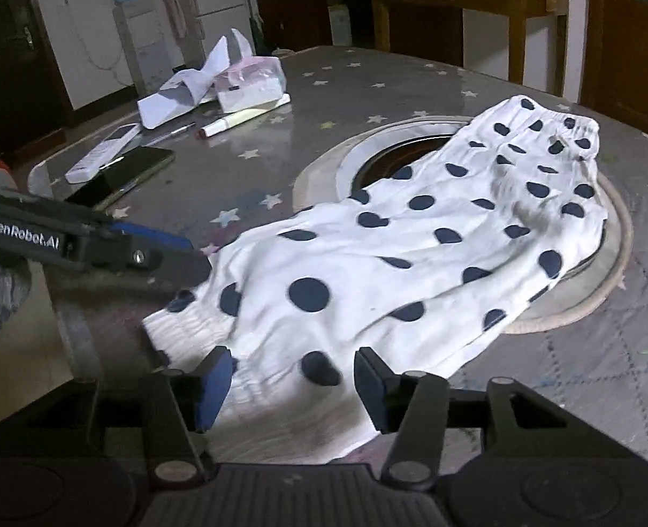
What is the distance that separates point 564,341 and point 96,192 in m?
0.47

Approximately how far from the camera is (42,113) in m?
2.68

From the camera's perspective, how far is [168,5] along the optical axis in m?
2.77

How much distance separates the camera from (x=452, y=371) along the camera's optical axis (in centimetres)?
19.8

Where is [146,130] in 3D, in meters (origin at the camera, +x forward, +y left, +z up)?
(0.520, 0.259, 0.196)

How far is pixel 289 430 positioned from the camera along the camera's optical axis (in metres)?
0.17

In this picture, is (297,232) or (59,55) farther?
(59,55)

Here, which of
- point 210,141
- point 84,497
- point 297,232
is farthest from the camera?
point 210,141

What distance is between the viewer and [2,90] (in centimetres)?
232.3

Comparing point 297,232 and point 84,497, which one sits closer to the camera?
point 84,497

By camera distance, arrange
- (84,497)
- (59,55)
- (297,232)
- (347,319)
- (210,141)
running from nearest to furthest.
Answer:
1. (84,497)
2. (347,319)
3. (297,232)
4. (210,141)
5. (59,55)

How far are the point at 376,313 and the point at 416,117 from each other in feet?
1.12

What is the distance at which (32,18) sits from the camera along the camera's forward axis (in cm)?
216.5

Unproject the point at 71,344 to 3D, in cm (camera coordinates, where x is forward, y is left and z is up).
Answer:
(24.7, 18.5, -6.1)

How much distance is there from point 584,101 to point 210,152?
2.19 meters

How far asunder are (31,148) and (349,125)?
356.3 centimetres

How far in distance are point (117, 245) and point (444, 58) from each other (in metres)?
2.68

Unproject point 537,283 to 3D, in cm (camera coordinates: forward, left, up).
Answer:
(22.0, -13.2, -1.3)

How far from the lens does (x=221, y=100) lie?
48.4 cm

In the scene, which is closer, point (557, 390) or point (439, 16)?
point (557, 390)

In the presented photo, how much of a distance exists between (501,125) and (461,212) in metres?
0.19

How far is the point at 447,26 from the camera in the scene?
2.13 m

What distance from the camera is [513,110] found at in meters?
0.41
